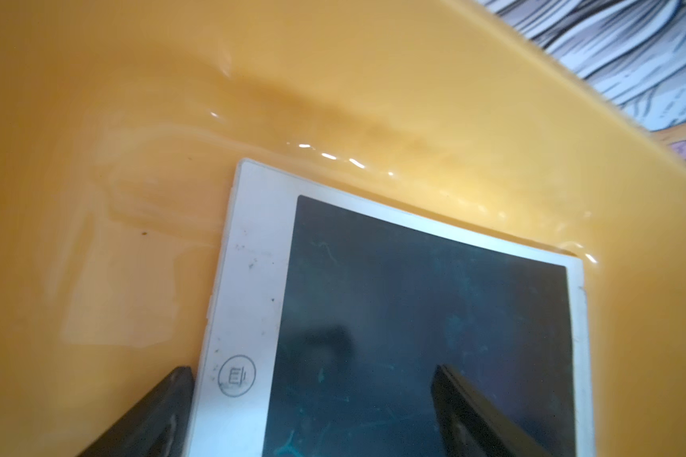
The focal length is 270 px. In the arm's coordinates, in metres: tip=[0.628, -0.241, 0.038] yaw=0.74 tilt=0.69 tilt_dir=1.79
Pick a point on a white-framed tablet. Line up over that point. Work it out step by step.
White-framed tablet: pixel (360, 293)
Going straight down, the gripper lands at: (303, 368)
Error right in the picture ~ 0.028 m
Error up in the picture ~ 0.027 m
Picture right, in the arm's axes = (cos(yaw), sin(yaw)) = (cos(0.74), sin(0.74)) = (0.738, 0.674)
Picture up, in the arm's axes = (-sin(yaw), cos(yaw)) = (-0.674, 0.738)
Move = error right * picture right + error up * picture up = 0.028 * (0.738, 0.674) + 0.027 * (-0.674, 0.738) = (0.002, 0.039) m
New position = tip + move = (0.628, -0.241) + (0.002, 0.039) = (0.630, -0.202) m
Distance to move = sqrt(0.002**2 + 0.039**2) = 0.039 m
Already lined up (within 0.02 m)? 0.039 >= 0.02, so no
